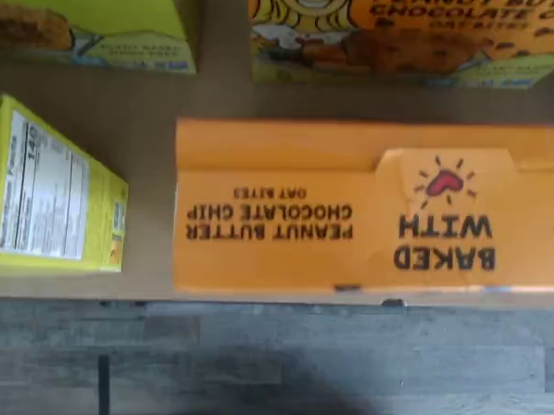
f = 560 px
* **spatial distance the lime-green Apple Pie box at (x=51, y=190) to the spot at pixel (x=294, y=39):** 12 centimeters
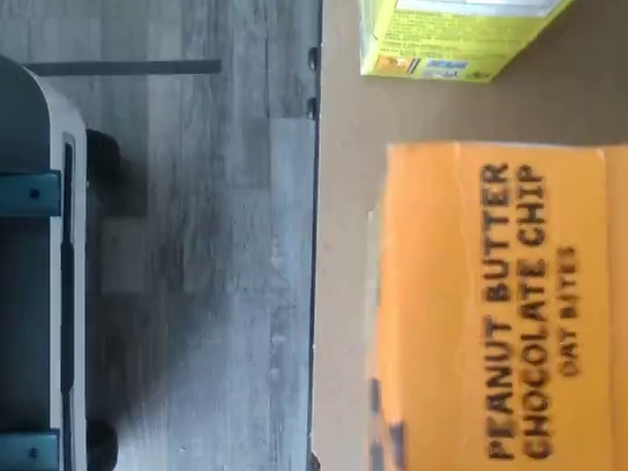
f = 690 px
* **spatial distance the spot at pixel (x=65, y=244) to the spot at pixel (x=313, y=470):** 51 centimeters
